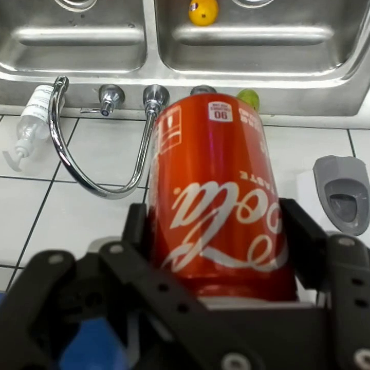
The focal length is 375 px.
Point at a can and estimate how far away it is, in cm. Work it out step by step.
Position in the image: (216, 155)
Edge pixels: (150, 214), (276, 190)
Apparent size = √((276 - 150)² + (214 - 190)²) = 128 px
Actual size ≈ 5.1 cm
Distance from the camera = focal length × actual size / apparent size = 375 × 5.1 / 128 = 14.9 cm
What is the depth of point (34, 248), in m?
0.686
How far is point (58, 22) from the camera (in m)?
0.864
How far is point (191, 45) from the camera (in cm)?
82.3
